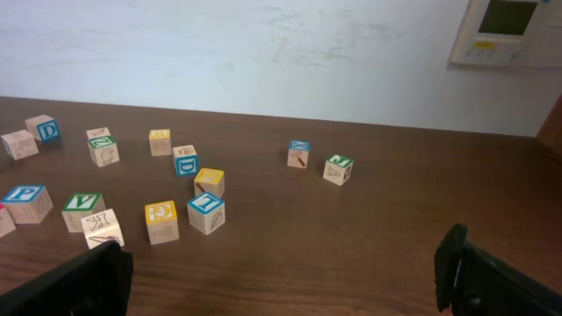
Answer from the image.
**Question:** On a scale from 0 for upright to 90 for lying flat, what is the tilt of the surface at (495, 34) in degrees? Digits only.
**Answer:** 0

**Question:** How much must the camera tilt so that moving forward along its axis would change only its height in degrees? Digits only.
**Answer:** 60

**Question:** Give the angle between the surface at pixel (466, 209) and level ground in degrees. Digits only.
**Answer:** 0

